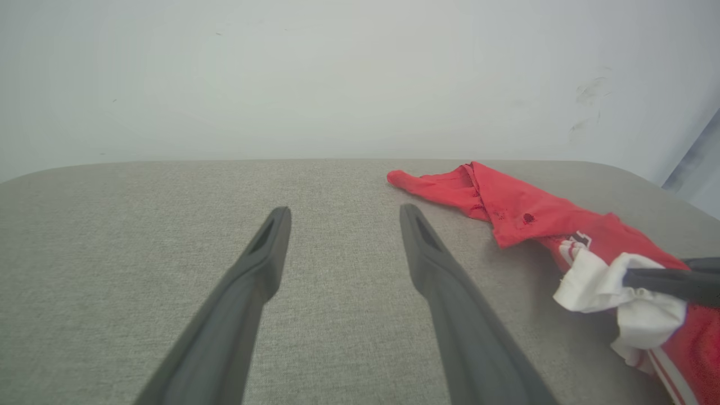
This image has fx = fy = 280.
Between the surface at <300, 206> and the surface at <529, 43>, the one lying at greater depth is the surface at <529, 43>.
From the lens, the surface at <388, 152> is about 0.654 meters away.
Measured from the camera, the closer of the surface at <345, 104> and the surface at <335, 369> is the surface at <335, 369>.
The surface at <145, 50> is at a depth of 0.471 meters.
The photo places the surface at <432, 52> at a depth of 0.550 meters.
